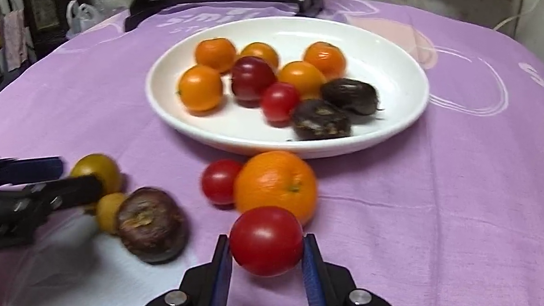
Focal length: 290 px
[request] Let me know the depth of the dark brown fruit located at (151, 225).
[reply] Around 142mm
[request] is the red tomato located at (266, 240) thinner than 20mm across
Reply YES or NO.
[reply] NO
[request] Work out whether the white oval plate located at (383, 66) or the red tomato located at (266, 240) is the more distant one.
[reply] The white oval plate
